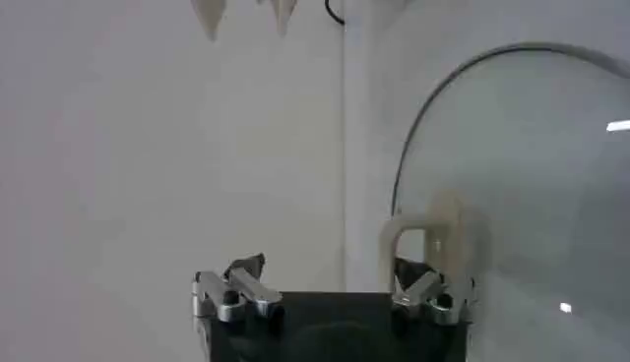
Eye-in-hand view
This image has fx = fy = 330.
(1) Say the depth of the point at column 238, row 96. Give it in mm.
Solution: ~565 millimetres.
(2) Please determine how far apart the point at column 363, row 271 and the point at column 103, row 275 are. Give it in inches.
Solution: ~17.4 inches.
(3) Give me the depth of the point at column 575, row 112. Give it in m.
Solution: ~0.146 metres.
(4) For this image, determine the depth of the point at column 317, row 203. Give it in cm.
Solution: ~60.0 centimetres.
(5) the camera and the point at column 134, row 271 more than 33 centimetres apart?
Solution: Yes.
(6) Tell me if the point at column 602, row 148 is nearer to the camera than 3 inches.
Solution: No.
